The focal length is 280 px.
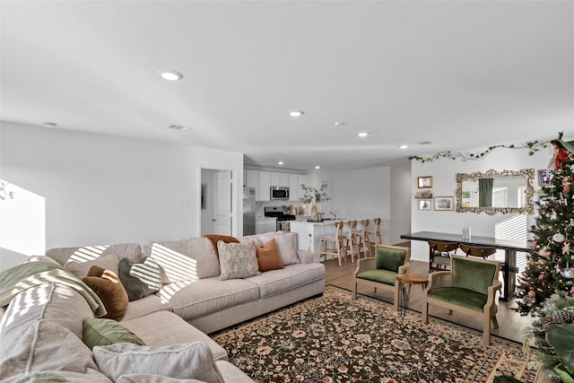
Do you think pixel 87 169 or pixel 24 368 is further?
pixel 87 169

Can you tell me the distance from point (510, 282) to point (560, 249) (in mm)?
1279

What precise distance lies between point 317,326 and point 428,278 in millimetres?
1371

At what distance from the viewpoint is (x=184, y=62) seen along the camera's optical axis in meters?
1.96

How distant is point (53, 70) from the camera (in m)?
2.09

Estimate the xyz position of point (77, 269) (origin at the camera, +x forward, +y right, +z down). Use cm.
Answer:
(248, -183, 68)

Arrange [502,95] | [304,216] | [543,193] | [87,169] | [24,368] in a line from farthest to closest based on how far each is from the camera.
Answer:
[304,216] > [87,169] > [543,193] > [502,95] > [24,368]

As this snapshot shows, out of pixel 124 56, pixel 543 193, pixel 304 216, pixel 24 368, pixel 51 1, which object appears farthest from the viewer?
pixel 304 216

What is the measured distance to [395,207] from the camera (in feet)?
28.1

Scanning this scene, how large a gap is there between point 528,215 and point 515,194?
41 cm

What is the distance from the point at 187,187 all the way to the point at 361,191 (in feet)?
18.9

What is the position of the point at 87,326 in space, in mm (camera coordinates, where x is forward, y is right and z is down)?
(1455, -1022, 693)

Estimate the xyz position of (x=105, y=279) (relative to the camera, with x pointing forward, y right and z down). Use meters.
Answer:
(2.35, -1.50, 0.73)

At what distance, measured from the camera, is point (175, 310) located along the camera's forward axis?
2562 mm

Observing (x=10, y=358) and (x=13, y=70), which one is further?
(x=13, y=70)

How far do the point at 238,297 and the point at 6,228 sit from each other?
3.19m

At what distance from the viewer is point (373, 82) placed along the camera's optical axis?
90.6 inches

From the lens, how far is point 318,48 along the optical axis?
178 cm

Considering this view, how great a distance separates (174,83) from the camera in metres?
2.33

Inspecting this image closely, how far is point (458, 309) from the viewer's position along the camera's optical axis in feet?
9.35

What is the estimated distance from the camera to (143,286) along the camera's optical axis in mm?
2707

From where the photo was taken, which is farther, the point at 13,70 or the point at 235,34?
the point at 13,70

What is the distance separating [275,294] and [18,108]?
3422 mm
